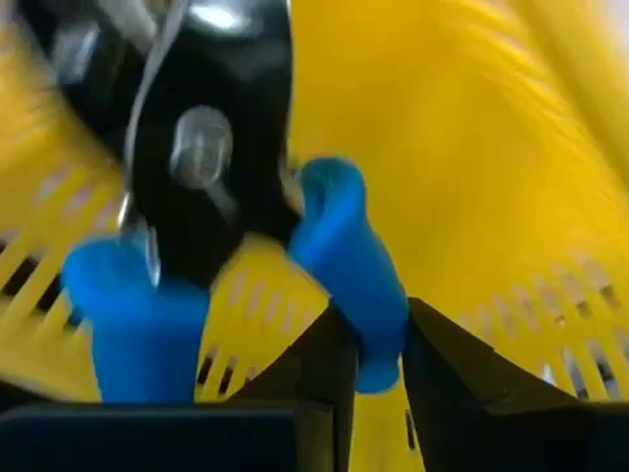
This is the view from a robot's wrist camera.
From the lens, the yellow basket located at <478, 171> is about 6 in away.
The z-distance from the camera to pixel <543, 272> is 6 in.
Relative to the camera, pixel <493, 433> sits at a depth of 2 in.
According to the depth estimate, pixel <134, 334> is 4 in from the camera.
